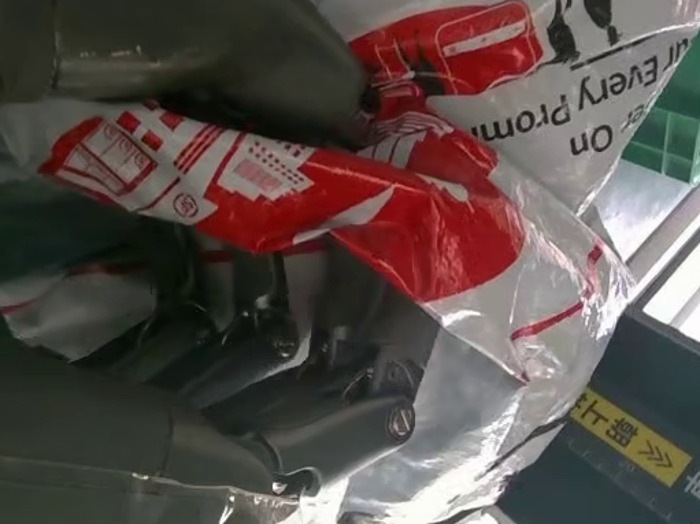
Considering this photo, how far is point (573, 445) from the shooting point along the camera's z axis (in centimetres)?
29.5

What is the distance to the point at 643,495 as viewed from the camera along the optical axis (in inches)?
10.69

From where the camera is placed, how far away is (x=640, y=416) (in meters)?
0.292

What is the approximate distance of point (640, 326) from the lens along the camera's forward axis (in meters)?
0.318

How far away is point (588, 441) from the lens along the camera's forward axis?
293 mm
